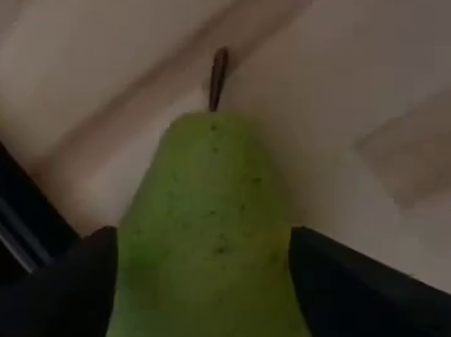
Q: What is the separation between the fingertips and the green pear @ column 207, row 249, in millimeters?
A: The green pear @ column 207, row 249 sits 1 millimeter from the gripper's fingertips.
